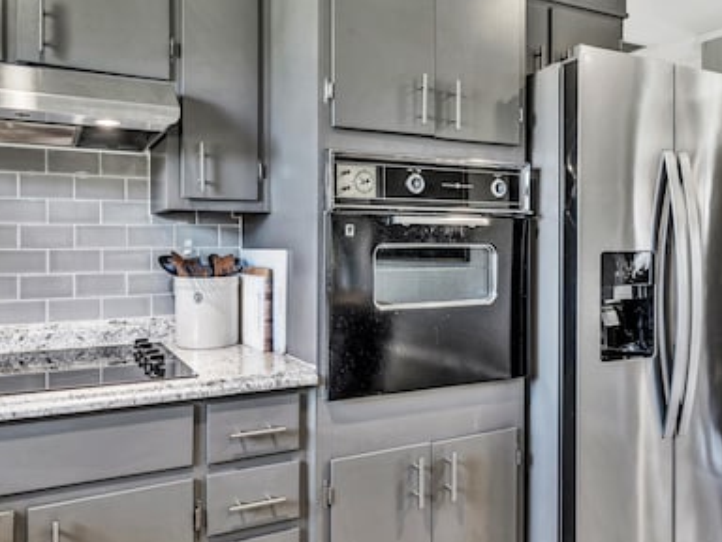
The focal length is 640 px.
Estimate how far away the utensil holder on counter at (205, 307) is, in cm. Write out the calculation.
Opposite edges: (205, 277), (205, 349)
Physical size ≈ 24.7 cm
Size in the image = 349 - 277 = 72 px
Depth = focal length * physical size / size in the image = 640 * 24.7 / 72 = 219.6 cm
